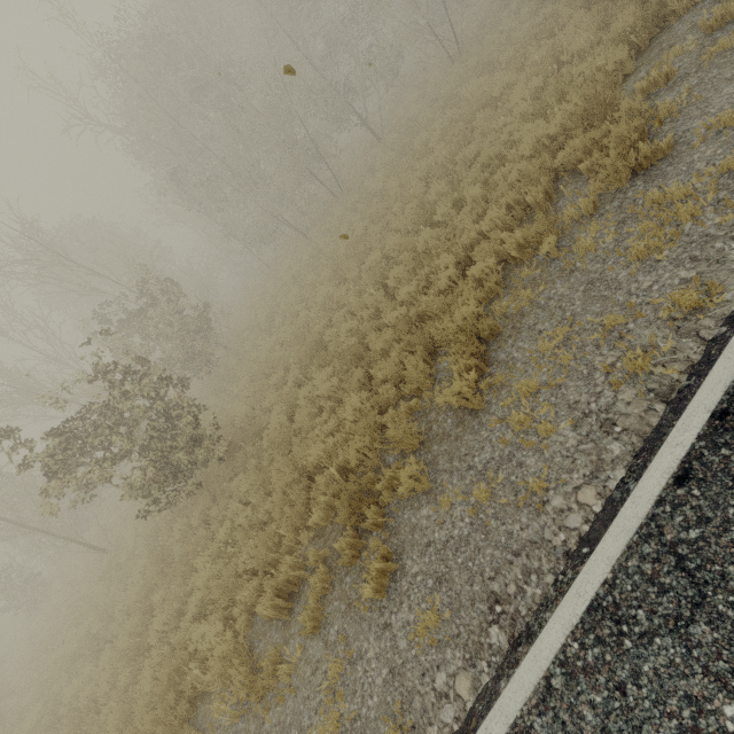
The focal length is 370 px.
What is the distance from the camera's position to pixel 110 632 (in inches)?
390

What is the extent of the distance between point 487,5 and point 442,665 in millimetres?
26209

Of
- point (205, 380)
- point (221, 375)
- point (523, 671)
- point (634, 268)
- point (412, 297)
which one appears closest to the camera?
point (523, 671)

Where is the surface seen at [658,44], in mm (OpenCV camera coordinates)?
(5194, -5745, 6531)

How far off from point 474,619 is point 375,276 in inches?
305

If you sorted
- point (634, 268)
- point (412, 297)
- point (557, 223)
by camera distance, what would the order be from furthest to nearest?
point (412, 297), point (557, 223), point (634, 268)

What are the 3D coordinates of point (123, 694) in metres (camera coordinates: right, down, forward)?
(-5.14, 6.91, 7.74)

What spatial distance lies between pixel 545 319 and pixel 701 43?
17.0 feet

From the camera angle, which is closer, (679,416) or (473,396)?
(679,416)

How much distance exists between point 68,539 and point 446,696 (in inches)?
632

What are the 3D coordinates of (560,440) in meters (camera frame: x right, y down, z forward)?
(2.01, 0.77, 3.81)

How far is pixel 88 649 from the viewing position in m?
9.58

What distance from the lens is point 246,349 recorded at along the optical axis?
1620 cm

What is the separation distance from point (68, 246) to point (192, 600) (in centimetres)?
3062

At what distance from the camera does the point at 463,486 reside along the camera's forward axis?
4371 mm

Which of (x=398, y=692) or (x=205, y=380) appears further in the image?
(x=205, y=380)

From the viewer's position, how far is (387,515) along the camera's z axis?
5027 millimetres

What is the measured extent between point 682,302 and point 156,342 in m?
18.1

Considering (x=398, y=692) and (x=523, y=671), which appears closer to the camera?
(x=523, y=671)

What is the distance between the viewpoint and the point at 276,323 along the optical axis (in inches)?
565

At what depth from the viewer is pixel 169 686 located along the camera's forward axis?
6.06m

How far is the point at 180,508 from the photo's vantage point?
11516 mm

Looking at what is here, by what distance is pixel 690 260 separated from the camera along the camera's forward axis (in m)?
3.84
